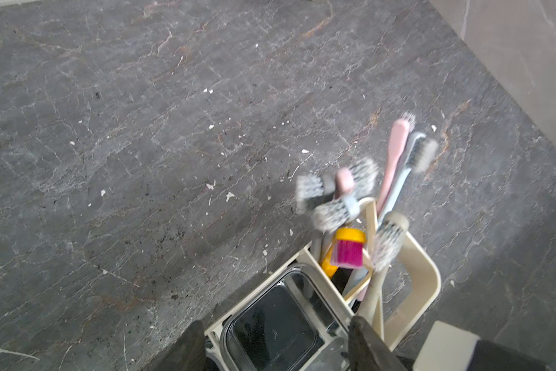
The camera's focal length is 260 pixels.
**Question:** How far ahead of your fingertips is the pink brush located at (400, 135), counting only the way the gripper faces? Use m.
**Answer:** About 0.077 metres.

**Question:** Compute the x-y correction (end-effector frame, no approach) needed to point the gripper at the pink brush located at (400, 135). Use m.
**Answer:** 0.066 metres to the right and 0.048 metres up, then it's aligned.

